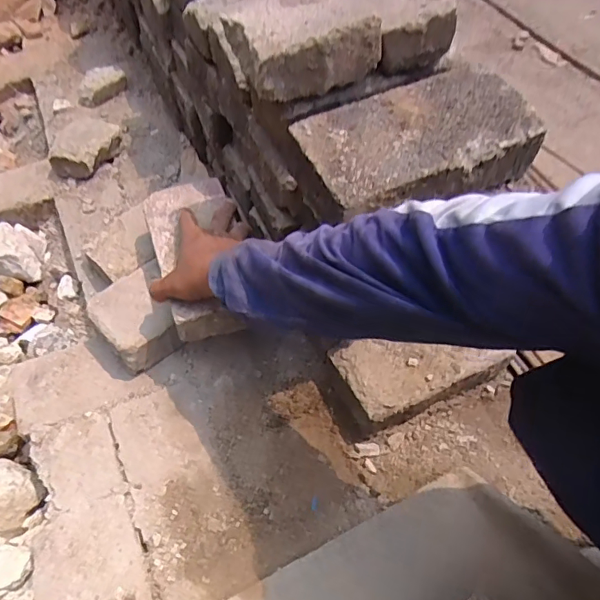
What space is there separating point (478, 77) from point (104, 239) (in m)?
0.516

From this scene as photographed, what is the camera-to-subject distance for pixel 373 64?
1.483 ft

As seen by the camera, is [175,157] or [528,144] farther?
[175,157]

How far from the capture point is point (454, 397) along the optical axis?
24.37 inches

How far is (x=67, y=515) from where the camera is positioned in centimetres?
53.2

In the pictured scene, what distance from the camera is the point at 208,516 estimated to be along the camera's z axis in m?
0.536

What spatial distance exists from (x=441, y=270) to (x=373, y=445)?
0.349m

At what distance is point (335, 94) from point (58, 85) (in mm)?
847

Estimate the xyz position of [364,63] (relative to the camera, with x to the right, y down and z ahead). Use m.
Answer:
(0.058, -0.212, 0.446)

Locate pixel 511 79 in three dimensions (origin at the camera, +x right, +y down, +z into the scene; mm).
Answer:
(479, -498, 1130)

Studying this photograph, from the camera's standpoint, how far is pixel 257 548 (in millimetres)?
519

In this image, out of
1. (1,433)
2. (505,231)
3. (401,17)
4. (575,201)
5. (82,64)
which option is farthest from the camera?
(82,64)

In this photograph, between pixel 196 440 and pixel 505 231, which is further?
pixel 196 440

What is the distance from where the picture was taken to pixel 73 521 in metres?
0.528

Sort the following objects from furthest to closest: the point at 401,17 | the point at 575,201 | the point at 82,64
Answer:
the point at 82,64 > the point at 401,17 > the point at 575,201

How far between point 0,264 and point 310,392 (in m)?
0.539

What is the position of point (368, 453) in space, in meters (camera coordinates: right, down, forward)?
(0.078, 0.177, 0.573)

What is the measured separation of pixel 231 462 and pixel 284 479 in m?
0.064

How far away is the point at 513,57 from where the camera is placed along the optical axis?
116.2cm

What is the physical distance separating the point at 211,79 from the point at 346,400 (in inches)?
17.32

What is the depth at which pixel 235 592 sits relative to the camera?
49.2cm

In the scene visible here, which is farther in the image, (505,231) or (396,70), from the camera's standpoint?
(396,70)

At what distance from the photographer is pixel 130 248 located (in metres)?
0.687
